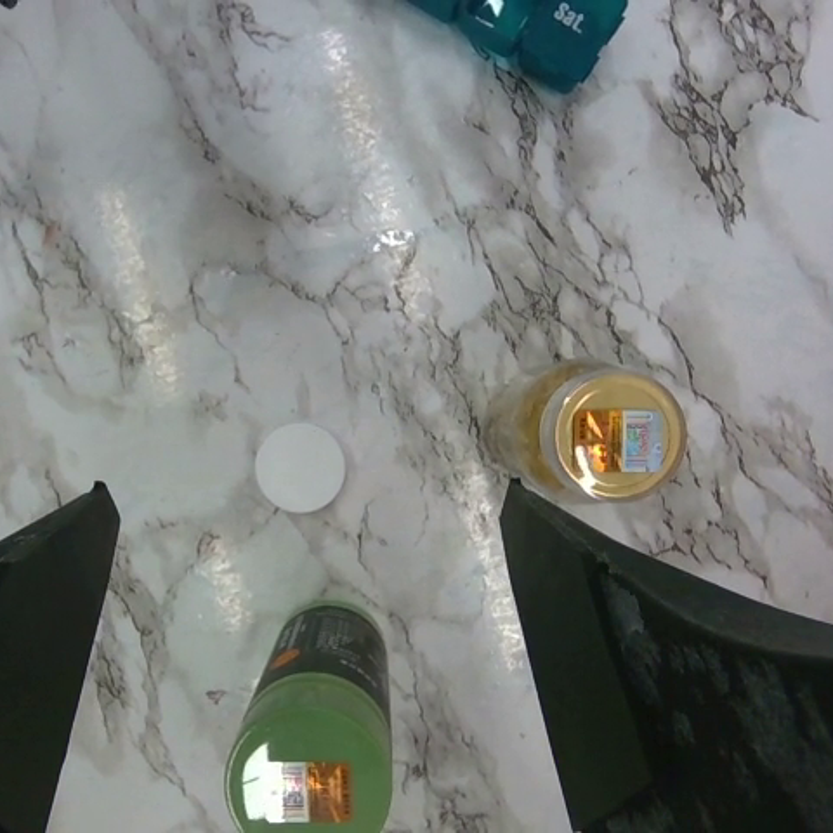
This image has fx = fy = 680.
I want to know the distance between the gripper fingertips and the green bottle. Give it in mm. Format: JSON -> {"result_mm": 93}
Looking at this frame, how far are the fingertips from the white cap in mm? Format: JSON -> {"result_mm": 140}
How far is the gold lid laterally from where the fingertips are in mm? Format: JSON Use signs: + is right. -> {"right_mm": 90}
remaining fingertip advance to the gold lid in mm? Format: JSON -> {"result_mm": 43}
